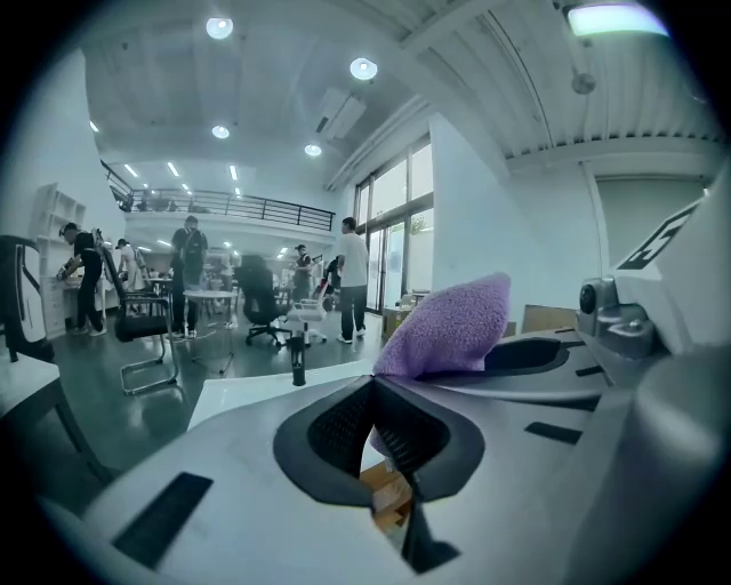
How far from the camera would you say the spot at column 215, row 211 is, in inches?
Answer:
152.7
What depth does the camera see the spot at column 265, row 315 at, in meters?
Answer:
1.898
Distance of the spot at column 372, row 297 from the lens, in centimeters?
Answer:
457.3
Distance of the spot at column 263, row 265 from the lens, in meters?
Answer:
1.684
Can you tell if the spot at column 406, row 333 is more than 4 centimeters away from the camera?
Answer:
yes
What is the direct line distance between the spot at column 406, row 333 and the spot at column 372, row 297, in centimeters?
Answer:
448.3
